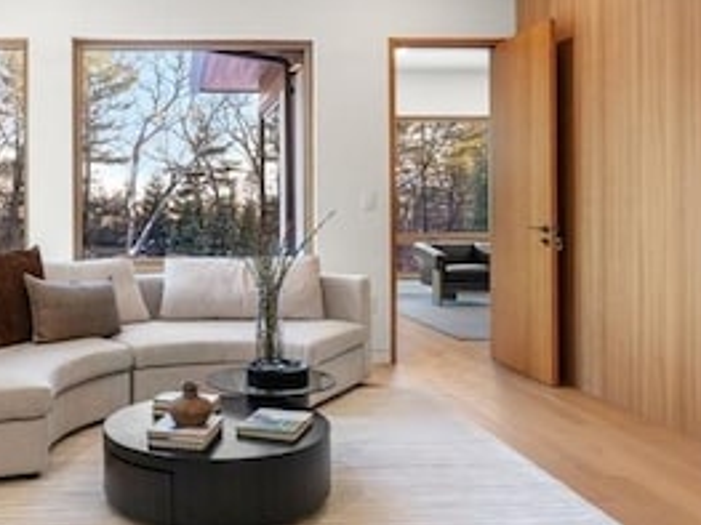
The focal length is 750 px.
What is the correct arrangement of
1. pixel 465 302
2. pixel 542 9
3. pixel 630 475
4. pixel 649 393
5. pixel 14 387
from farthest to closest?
1. pixel 465 302
2. pixel 542 9
3. pixel 649 393
4. pixel 630 475
5. pixel 14 387

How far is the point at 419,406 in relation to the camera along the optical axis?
14.2ft

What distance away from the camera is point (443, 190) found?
1035 cm

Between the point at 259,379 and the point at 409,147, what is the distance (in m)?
7.39

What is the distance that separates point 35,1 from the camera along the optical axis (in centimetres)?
466

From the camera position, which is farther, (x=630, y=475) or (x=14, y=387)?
(x=630, y=475)

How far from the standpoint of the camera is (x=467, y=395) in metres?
4.65

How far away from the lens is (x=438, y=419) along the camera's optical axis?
4.08 m

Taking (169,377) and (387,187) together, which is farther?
(387,187)

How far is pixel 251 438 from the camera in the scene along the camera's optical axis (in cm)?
272

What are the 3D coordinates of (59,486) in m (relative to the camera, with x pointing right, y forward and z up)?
(-1.17, 2.91, -0.90)

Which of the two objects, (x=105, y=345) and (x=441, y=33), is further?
(x=441, y=33)

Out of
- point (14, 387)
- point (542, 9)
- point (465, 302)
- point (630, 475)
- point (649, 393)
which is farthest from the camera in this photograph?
point (465, 302)

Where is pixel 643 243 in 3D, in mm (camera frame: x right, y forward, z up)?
(1464, 4311, 120)

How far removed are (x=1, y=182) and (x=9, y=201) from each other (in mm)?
141

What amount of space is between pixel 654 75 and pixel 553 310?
4.92ft

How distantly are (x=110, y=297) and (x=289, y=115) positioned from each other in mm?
2300

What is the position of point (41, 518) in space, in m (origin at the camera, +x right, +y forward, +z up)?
(-1.12, 2.63, -0.93)

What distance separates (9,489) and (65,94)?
9.33 ft

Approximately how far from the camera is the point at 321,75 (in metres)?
5.21

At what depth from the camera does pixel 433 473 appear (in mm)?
3305

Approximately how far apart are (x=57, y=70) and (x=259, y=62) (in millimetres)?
1530

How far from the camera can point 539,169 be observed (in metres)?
5.00
